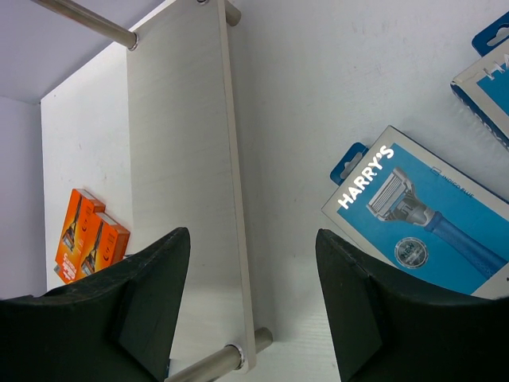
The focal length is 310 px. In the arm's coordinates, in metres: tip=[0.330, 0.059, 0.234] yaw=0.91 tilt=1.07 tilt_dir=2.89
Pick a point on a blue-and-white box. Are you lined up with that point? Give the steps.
Blue-and-white box: at (414, 212)
Spot straight below the gripper: (366, 220)
Error right in the picture ≈ 0.044 m
Error up in the picture ≈ 0.007 m
Picture right, in the arm's axes = (cos(yaw), sin(yaw)) = (cos(0.91), sin(0.91)) = (0.614, 0.790)
Picture up, in the arm's axes = (-sin(yaw), cos(yaw)) = (-0.790, 0.614)
Move = error right × picture right + error up × picture up = 0.044 × (0.614, 0.790) + 0.007 × (-0.790, 0.614) = (0.021, 0.039) m
New position = tip + move = (0.330, 0.059) + (0.021, 0.039) = (0.351, 0.098) m
Length of the move = √(0.021² + 0.039²) = 0.044 m
Lined up (within 0.02 m)? 0.044 ≥ 0.02, so no
